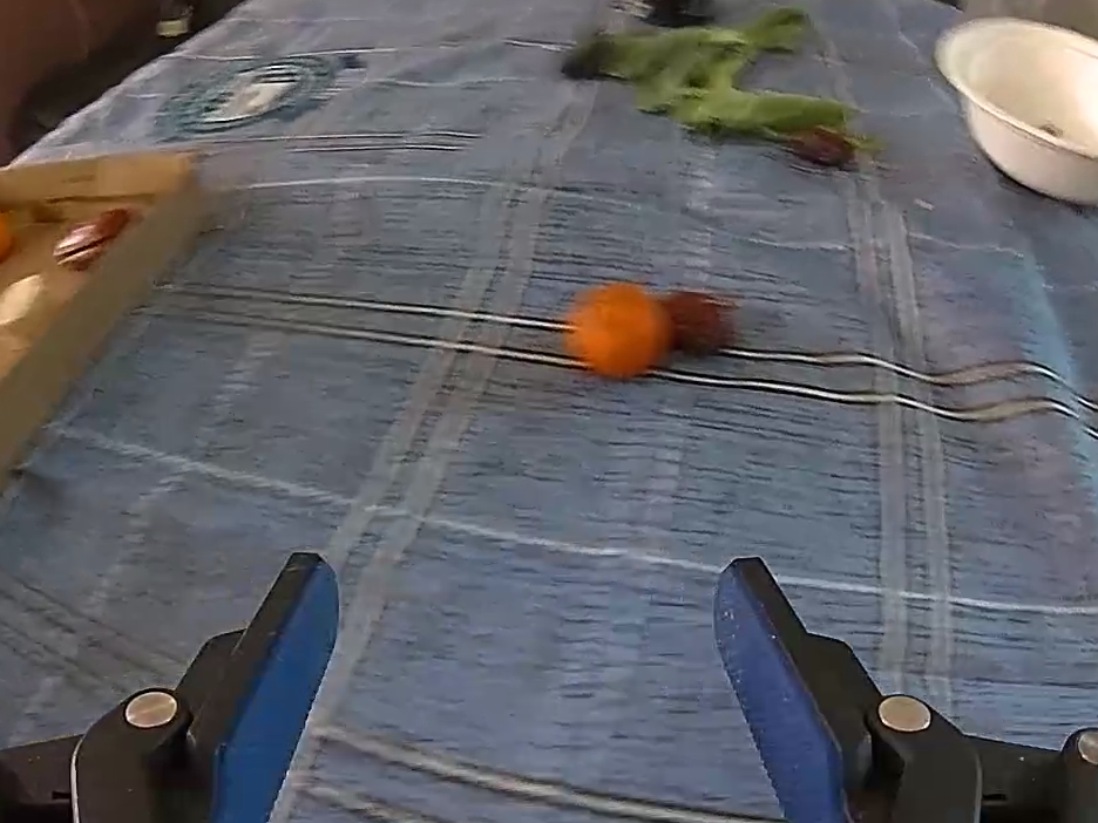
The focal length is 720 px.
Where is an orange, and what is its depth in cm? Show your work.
Pixel: (615, 324)
Endpoints: (567, 330), (671, 330)
Size in the image = 671 - 567 = 104 px
Actual size ≈ 3.4 cm
Distance = focal length × actual size / size in the image = 720 × 3.4 / 104 = 23.5 cm
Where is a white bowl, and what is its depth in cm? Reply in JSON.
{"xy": [1071, 117], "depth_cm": 31.7}
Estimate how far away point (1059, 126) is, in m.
0.32
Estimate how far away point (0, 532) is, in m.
0.21
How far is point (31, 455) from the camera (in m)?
0.23
